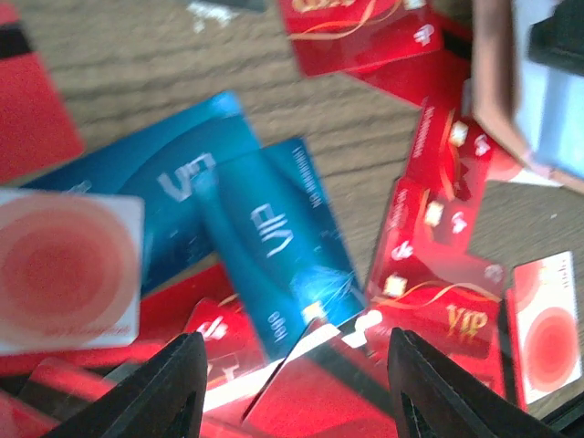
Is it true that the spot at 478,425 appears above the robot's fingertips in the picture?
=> No.
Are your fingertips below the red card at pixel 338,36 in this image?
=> Yes.
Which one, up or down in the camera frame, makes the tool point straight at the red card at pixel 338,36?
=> Up.
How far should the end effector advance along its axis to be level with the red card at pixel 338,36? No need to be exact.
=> 113 millimeters.
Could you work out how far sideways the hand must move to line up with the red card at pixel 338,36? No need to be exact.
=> Right by 19 millimeters.
